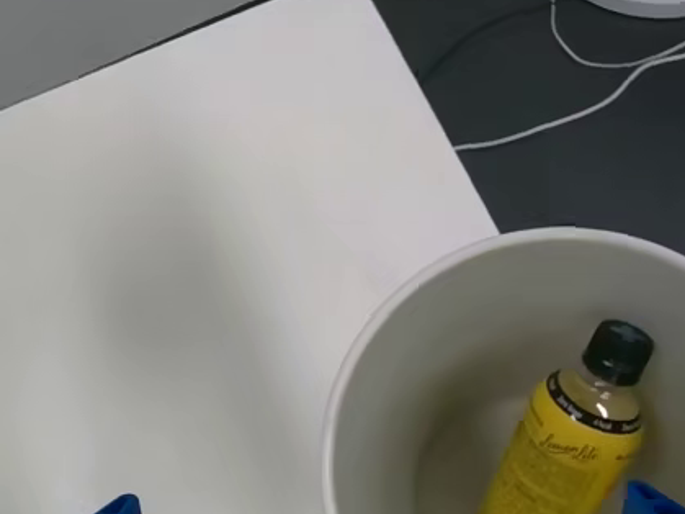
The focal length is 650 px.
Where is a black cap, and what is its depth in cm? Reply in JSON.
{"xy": [613, 351], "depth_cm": 32.8}
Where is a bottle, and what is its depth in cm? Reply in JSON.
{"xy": [573, 441], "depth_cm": 33.5}
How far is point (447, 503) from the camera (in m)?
0.476
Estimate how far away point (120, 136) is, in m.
0.636
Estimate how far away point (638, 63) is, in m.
1.471
